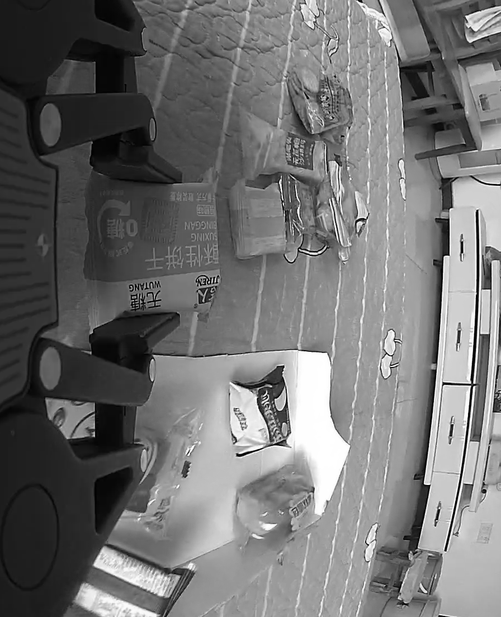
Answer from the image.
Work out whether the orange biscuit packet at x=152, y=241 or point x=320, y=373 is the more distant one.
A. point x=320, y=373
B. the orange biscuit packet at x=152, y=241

A

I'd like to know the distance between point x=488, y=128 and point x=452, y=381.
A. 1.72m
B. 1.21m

A

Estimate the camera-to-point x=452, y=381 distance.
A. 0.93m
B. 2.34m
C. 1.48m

B

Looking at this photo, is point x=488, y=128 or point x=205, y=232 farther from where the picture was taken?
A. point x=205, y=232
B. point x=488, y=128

B

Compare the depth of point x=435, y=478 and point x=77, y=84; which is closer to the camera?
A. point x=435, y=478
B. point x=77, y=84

B

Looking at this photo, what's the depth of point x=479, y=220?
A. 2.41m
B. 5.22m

A

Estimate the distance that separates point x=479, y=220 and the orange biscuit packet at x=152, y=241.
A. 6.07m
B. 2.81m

B

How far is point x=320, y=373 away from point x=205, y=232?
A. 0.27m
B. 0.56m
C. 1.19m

A

